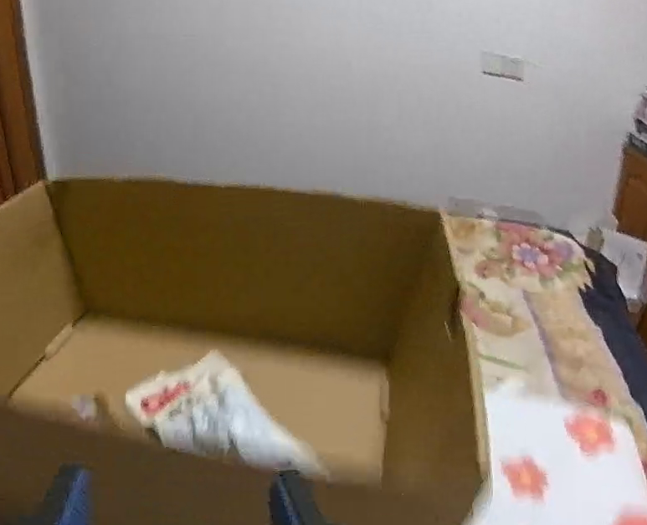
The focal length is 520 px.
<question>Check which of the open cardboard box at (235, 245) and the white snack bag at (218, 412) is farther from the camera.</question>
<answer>The open cardboard box.</answer>
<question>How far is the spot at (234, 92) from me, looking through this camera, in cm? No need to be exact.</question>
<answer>About 198 cm.</answer>
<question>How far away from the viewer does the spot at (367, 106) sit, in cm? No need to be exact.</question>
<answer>About 197 cm.</answer>
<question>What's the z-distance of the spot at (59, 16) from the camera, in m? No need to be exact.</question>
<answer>About 1.84 m.</answer>
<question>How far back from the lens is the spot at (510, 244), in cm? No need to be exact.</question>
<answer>About 127 cm.</answer>
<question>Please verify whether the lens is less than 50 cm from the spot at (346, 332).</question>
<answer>Yes.</answer>
